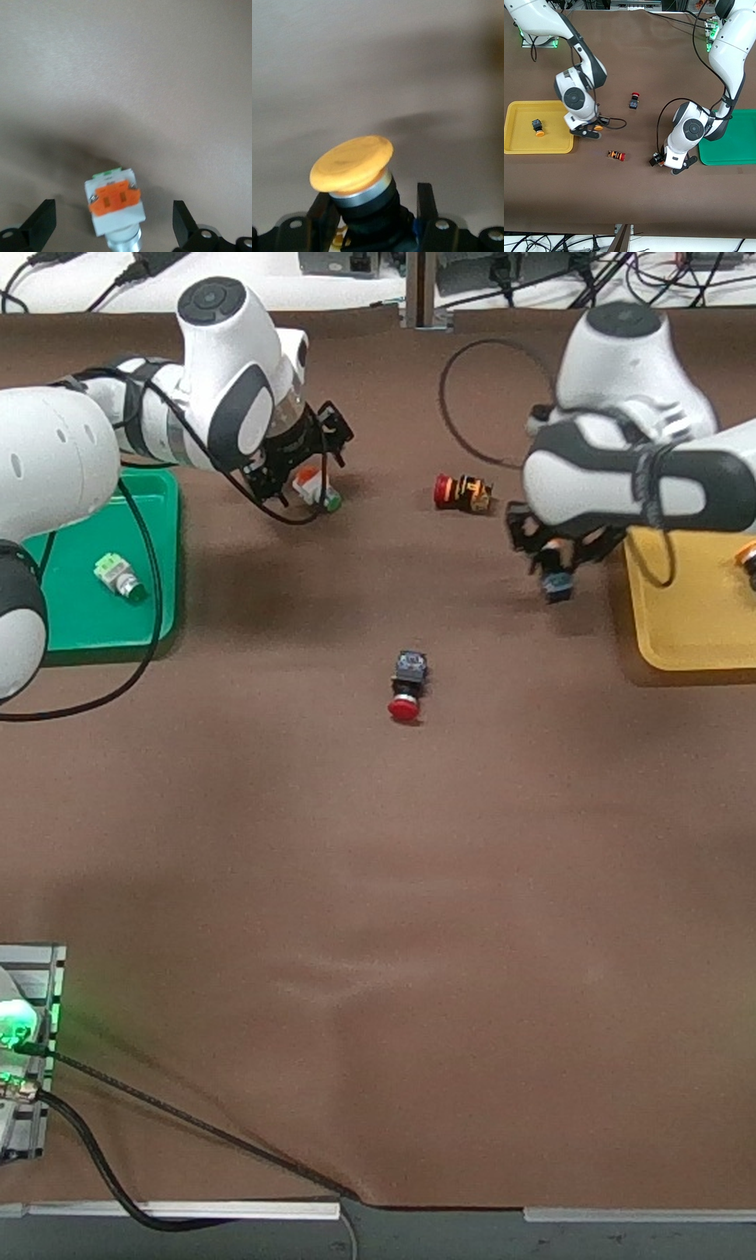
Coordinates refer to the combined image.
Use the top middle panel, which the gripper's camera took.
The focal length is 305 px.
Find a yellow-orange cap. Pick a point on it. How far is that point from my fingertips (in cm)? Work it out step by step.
Where the fingertips would meet: at (380, 200), depth: about 16.4 cm
Yellow-orange cap: at (352, 163), depth: about 13.6 cm
Forward = object depth - fingertip depth = 13.6 - 16.4 = -2.8 cm
Right of the fingertips: about -1.0 cm
Down from the fingertips: about -2.7 cm
Straight-line distance = sqrt(forward^2 + right^2 + down^2) = sqrt((-2.8)^2 + (-1.0)^2 + (-2.7)^2) = 4.0 cm
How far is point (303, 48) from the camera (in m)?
0.191
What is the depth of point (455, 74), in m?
0.193
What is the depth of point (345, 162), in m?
0.138
